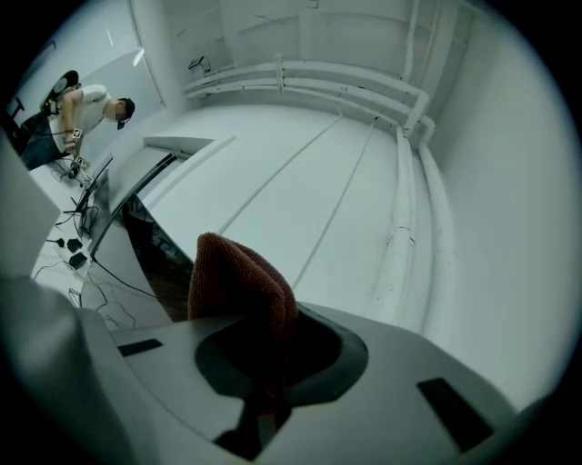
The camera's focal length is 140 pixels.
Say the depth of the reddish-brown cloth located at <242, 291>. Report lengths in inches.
3.3
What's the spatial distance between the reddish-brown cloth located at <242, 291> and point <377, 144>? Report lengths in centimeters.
113.6
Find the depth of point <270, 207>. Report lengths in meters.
0.489
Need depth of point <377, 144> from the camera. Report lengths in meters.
0.750
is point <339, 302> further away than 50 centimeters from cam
No.
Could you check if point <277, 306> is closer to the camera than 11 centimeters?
Yes.
